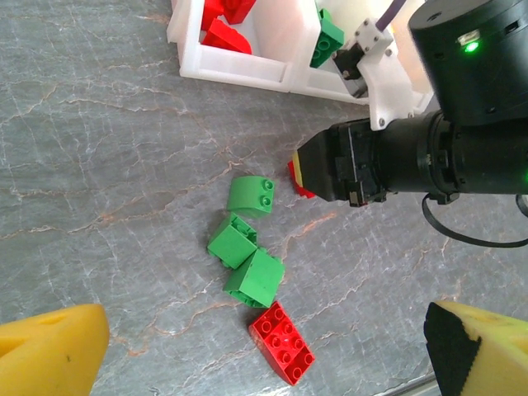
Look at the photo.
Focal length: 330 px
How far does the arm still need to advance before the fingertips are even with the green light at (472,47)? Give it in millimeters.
about 96 millimeters
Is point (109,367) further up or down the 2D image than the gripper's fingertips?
down
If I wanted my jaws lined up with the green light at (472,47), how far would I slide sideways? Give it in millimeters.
95 millimeters right
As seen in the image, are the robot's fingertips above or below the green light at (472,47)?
below
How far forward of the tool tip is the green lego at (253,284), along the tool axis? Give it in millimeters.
about 136 millimeters
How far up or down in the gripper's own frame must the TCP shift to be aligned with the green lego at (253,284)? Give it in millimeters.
104 millimeters down
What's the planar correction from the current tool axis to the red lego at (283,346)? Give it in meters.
0.017 meters right, 0.160 meters down
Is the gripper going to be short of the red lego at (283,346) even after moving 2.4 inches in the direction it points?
yes
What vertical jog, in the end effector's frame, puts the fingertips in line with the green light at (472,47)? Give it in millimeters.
70 millimeters up
